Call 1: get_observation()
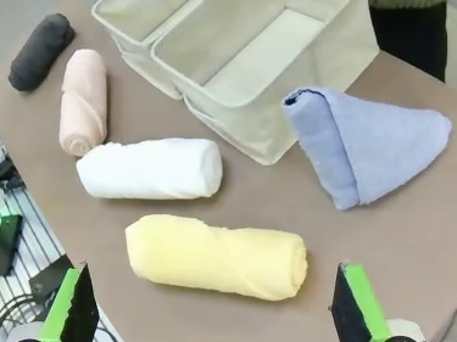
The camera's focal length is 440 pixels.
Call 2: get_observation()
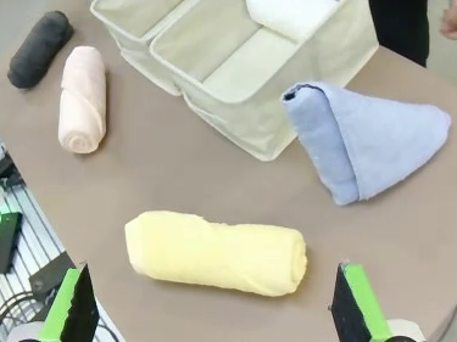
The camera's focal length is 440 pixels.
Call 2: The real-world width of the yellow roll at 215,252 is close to 8.1 cm.
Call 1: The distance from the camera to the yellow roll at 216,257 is 51.7 cm.
